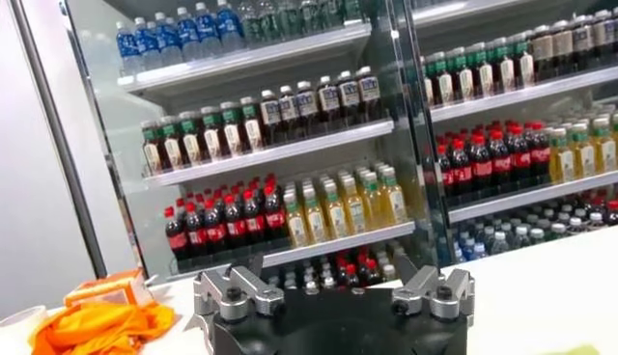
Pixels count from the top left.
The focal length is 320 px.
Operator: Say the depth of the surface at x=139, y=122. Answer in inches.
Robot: 44.6 inches.
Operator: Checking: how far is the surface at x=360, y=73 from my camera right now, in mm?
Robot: 1084 millimetres.
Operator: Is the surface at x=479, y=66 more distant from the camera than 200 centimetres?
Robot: Nope.
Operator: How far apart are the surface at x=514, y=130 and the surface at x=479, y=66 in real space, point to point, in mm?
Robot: 259 millimetres.
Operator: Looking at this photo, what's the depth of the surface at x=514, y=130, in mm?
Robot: 1113 millimetres.
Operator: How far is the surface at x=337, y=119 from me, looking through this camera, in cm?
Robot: 110.1 centimetres.
